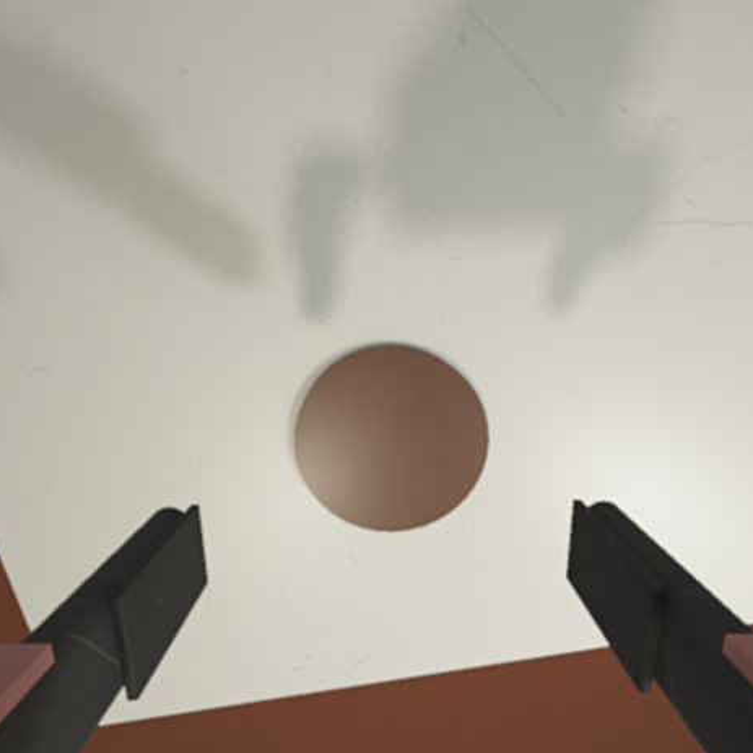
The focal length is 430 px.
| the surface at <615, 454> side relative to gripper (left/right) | Right |
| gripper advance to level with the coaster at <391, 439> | 11 cm |
